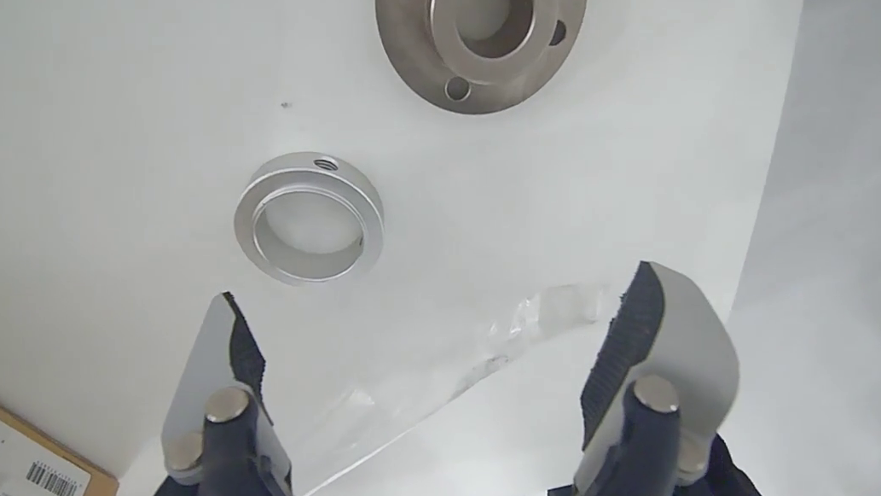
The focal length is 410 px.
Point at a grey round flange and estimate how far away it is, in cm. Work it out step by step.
Position in the image: (301, 172)
Opposite edges: (234, 218), (383, 218)
Span in the image = 383 − 234 = 149 px
Physical span ≈ 5.1 cm
Depth = focal length × physical span / span in the image = 410 × 5.1 / 149 = 14.0 cm
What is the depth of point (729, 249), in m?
0.174
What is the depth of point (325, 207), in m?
0.144
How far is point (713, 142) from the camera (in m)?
0.141
